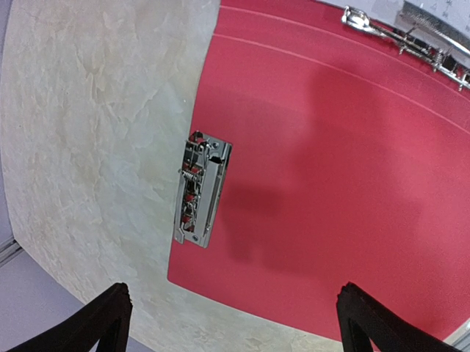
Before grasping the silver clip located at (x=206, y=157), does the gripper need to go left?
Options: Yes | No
Yes

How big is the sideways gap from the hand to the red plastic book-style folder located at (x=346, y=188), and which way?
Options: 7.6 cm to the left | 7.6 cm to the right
7.6 cm to the right

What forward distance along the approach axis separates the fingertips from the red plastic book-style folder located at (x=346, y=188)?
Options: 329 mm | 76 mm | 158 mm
76 mm

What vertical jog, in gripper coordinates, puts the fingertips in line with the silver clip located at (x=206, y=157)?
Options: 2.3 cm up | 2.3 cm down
2.3 cm up

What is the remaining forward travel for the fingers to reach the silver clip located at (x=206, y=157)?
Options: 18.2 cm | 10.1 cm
10.1 cm

